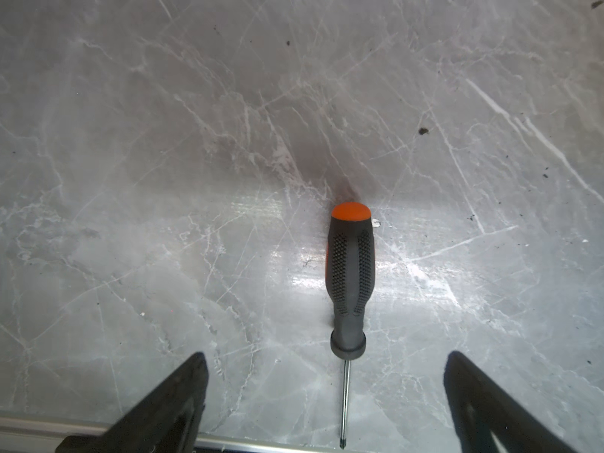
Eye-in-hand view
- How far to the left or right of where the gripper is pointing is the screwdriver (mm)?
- 10 millimeters to the right.
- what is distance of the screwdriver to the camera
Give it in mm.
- 138 millimeters.
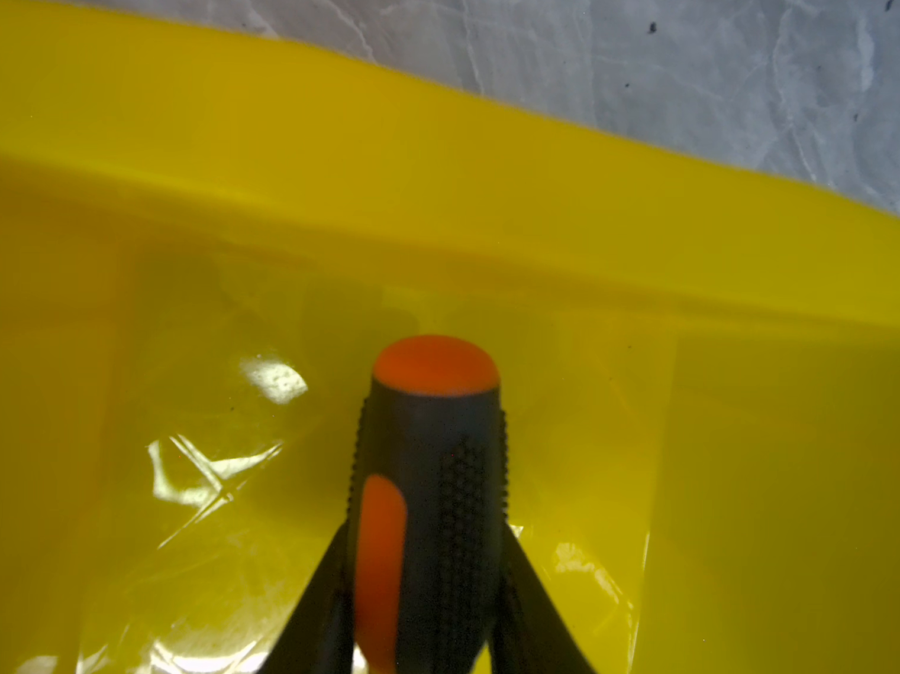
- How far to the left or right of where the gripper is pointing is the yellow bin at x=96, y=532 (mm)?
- 83 millimeters to the left.
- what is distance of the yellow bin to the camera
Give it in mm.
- 99 millimeters.
